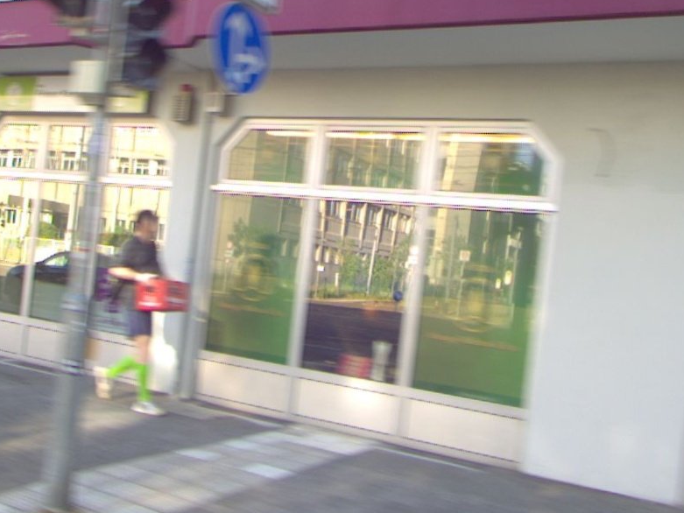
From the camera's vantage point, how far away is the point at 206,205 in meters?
9.09

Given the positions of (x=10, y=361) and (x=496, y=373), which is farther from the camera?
(x=10, y=361)

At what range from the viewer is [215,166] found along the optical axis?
9.08 metres

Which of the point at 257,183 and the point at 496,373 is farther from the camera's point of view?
the point at 257,183

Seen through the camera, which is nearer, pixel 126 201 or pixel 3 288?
pixel 3 288

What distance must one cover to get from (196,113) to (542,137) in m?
3.63

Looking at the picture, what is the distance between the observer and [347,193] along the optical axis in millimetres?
8435

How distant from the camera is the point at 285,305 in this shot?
28.4ft

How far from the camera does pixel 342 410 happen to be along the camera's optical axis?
828cm

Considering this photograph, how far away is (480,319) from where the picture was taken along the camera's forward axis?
25.4ft

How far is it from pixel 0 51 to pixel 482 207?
5.41 metres

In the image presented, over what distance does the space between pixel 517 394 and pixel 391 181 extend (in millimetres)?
2215

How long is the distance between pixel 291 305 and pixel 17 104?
4.39m

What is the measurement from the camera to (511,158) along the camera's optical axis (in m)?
7.77

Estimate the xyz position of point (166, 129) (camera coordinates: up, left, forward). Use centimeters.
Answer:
(133, 192, 937)

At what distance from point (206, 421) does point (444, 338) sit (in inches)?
90.1

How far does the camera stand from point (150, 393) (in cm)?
818

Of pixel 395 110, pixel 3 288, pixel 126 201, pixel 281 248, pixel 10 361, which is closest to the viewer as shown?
pixel 395 110

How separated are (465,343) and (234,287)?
2535 millimetres

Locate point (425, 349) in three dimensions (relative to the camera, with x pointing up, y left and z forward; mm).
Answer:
(-829, -748, 7979)

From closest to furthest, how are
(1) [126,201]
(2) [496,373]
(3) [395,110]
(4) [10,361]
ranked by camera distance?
(2) [496,373] < (3) [395,110] < (4) [10,361] < (1) [126,201]

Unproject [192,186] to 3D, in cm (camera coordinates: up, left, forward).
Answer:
(72, 161, 917)

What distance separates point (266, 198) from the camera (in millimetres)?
8889
